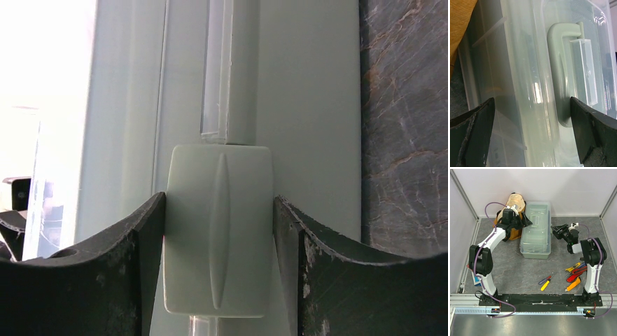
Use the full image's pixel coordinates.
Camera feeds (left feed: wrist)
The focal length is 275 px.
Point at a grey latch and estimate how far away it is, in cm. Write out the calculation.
Pixel: (218, 237)
Edges: (214, 315), (222, 145)
Size in pixels = sqrt((222 - 214)**2 + (315 - 145)**2) = 170 px
Physical size ~ 9.2 cm
Distance = focal length * physical size / size in pixels = 275 * 9.2 / 170 = 14.9 cm
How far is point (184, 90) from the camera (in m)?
0.179
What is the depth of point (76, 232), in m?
0.162
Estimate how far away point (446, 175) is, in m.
0.138
